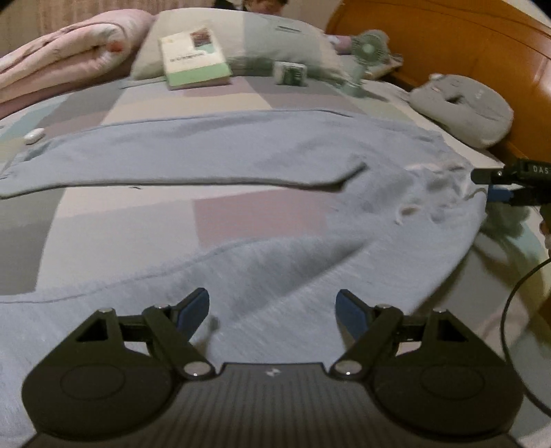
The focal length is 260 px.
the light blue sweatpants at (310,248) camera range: 196 millimeters
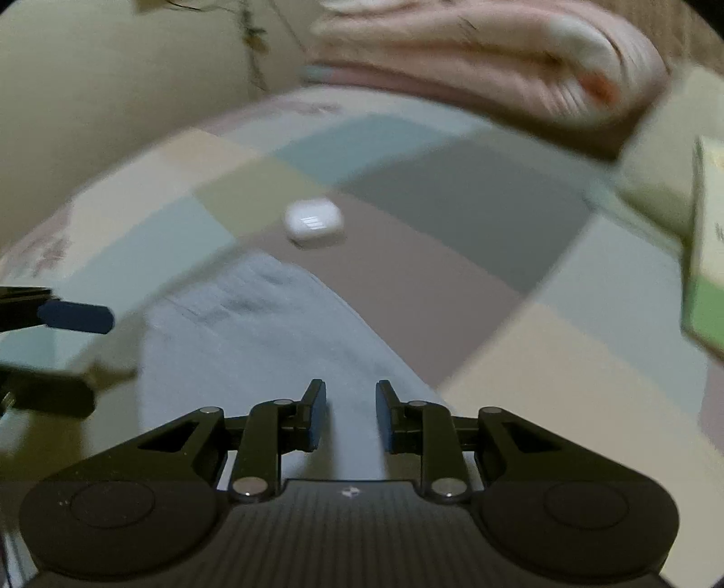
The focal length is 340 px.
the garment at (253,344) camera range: 196 millimeters
